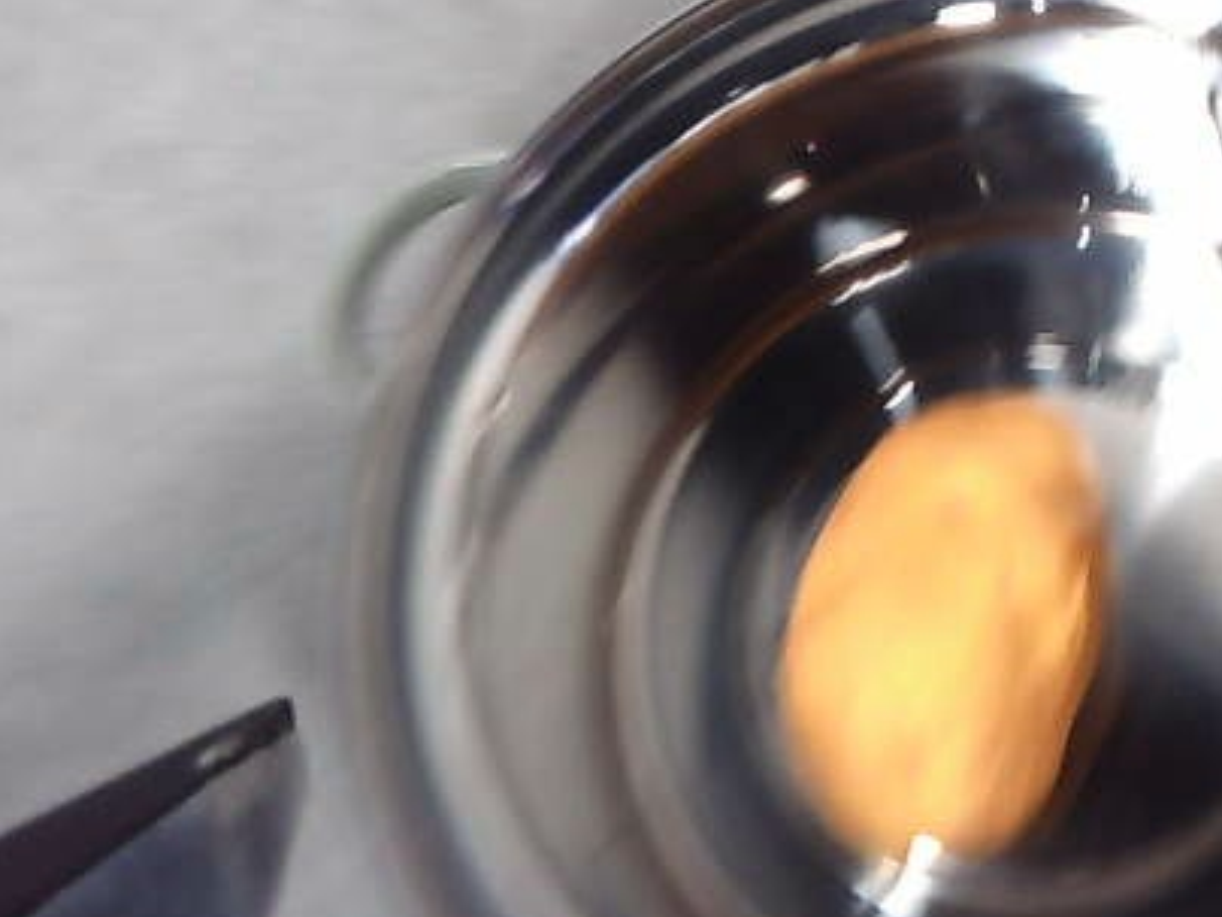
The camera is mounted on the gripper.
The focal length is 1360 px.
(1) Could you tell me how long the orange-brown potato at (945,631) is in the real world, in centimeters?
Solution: It measures roughly 9.4 centimeters.
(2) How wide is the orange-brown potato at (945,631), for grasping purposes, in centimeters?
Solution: That'd be about 6.0 centimeters.
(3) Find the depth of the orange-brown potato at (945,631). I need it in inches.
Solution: 10.0 inches.
